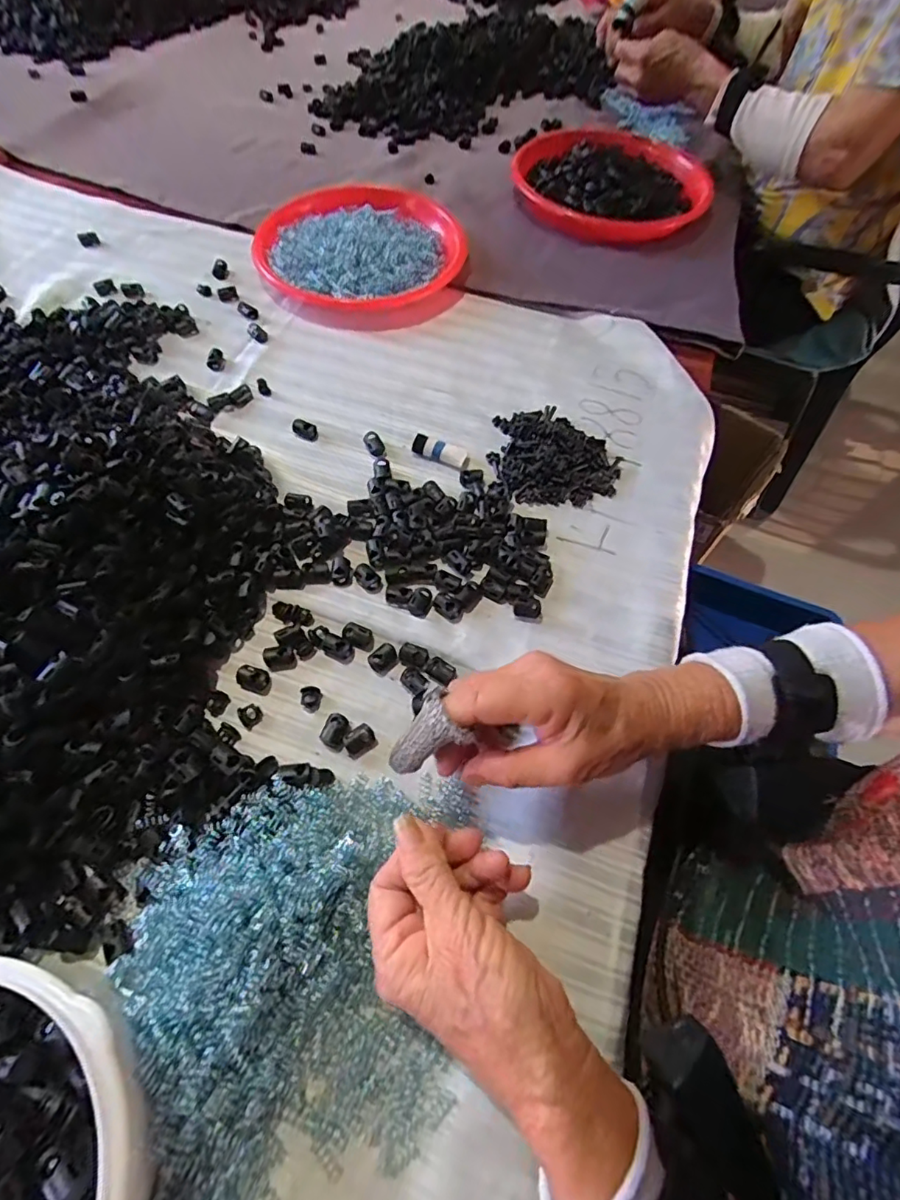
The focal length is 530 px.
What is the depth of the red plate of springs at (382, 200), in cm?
58.5
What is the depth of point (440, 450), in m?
0.45
